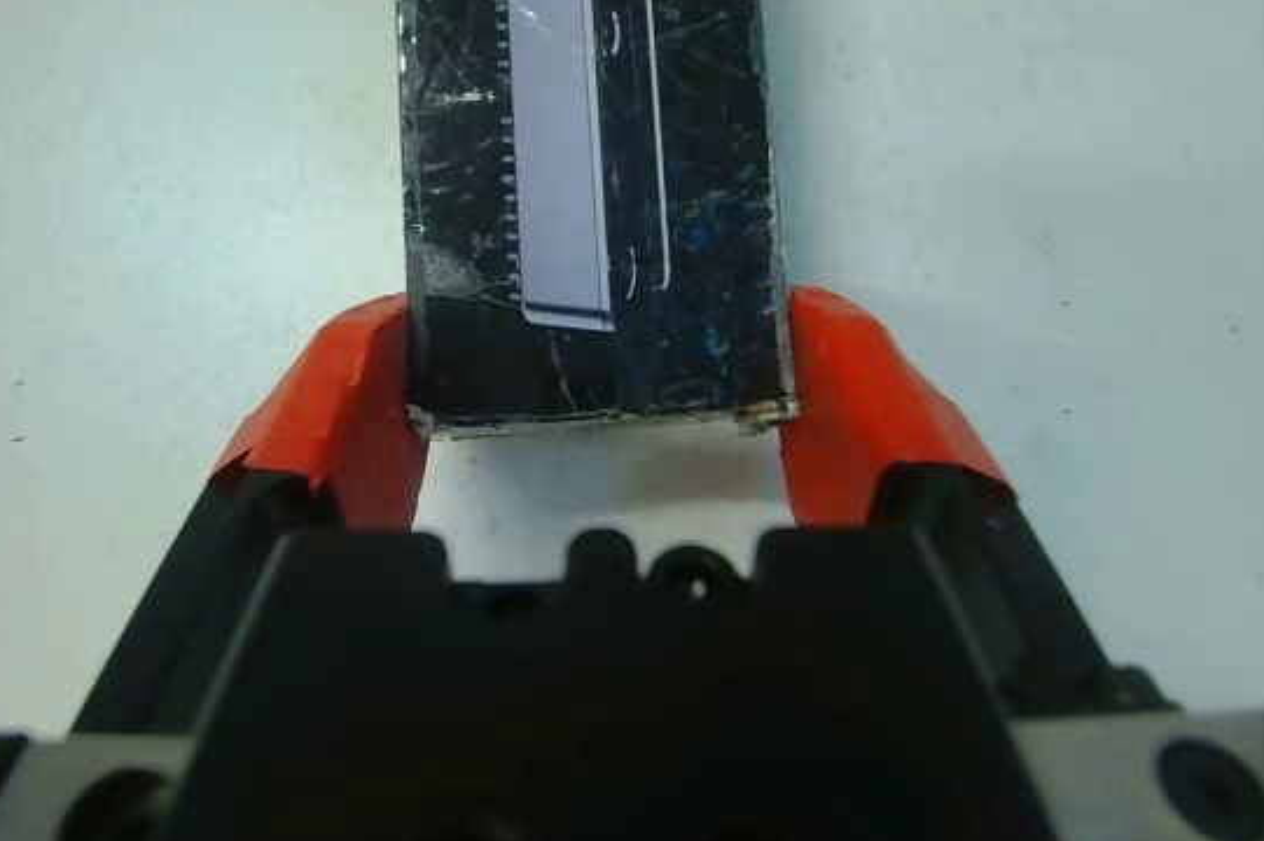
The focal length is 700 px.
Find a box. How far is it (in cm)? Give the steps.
Position in the image: (594, 276)
Opposite edges: (403, 113), (765, 99)
Span in pixels = √((765 - 403)² + (113 - 99)²) = 362 px
Physical span ≈ 5.1 cm
Distance from the camera = focal length × physical span / span in pixels = 700 × 5.1 / 362 = 9.9 cm
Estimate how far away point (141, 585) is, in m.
0.120
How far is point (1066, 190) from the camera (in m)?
0.128
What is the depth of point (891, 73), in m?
0.134
